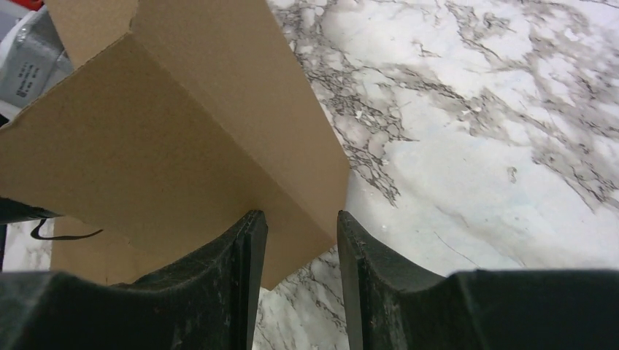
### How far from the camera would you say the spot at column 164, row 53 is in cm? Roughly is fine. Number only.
9

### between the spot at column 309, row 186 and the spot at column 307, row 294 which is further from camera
spot at column 307, row 294

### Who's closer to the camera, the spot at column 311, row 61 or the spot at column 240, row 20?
spot at column 240, row 20

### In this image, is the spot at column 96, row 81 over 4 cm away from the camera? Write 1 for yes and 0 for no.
1

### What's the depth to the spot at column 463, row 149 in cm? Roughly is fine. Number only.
24

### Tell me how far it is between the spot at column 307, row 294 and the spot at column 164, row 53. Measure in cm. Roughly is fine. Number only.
18

